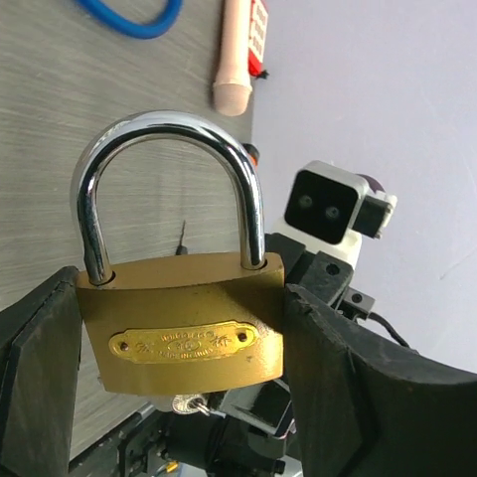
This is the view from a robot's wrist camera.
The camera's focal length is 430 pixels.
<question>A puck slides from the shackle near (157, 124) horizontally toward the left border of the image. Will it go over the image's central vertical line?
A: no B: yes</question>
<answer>A</answer>
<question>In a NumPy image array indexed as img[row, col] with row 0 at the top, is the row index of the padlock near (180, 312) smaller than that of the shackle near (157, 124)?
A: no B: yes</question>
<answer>A</answer>
